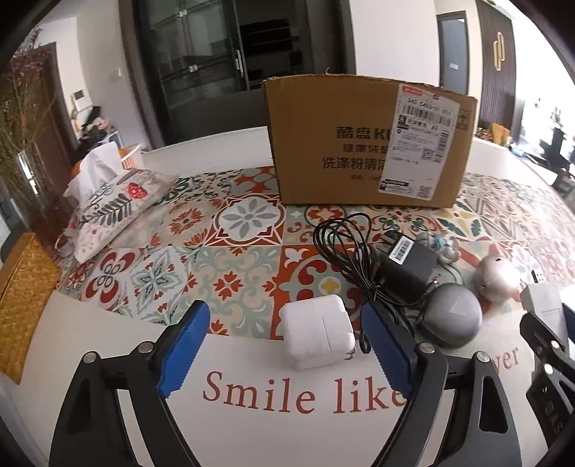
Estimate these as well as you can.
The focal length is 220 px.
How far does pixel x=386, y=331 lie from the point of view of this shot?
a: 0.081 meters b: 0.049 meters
a: 0.081 meters
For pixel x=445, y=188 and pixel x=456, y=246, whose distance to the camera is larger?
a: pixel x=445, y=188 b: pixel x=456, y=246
a: pixel x=445, y=188
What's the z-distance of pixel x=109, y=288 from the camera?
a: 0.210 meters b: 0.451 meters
a: 0.210 meters
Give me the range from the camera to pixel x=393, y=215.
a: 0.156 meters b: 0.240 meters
b: 0.240 meters
